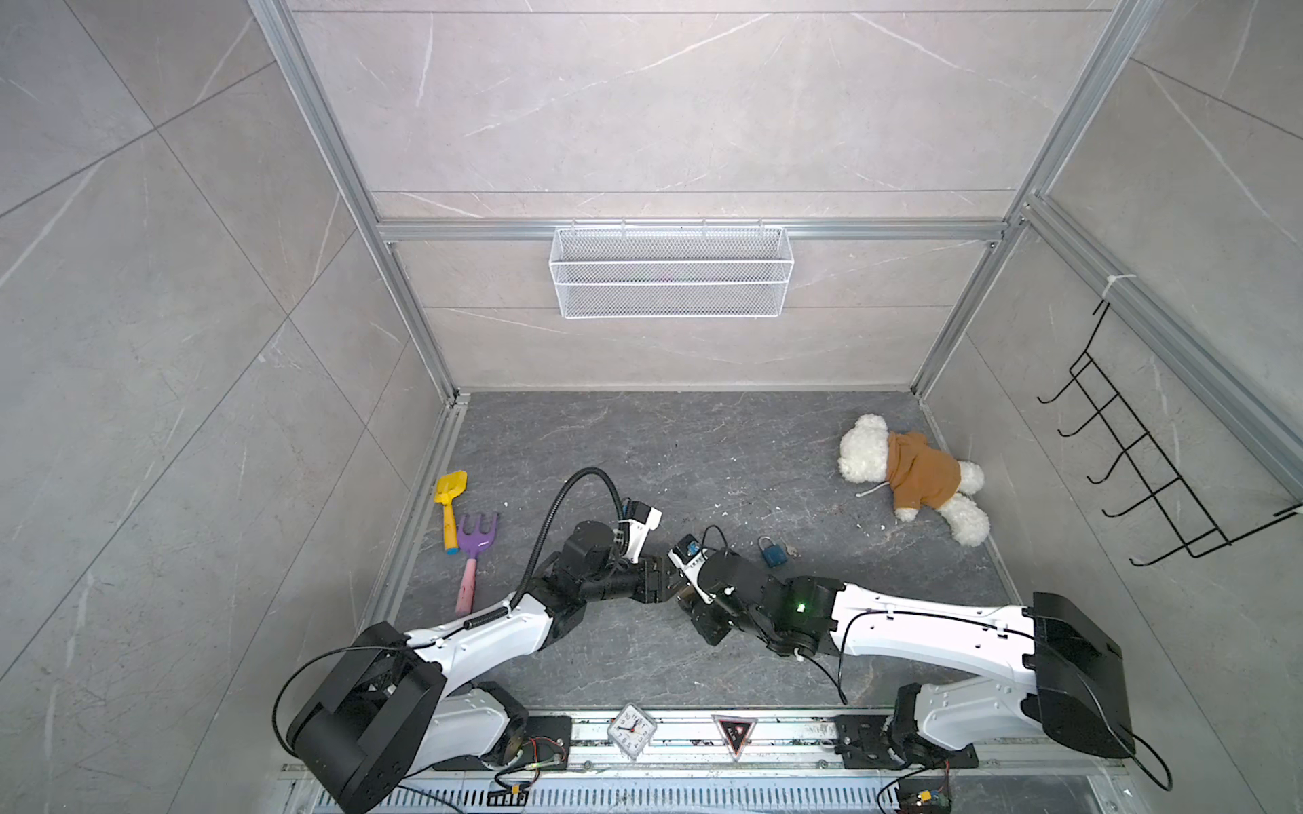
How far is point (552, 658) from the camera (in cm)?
83.4
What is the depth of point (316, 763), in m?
0.42
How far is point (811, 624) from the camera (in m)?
0.55
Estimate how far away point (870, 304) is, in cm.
108.5
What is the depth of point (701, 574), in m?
0.62
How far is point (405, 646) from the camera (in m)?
0.47
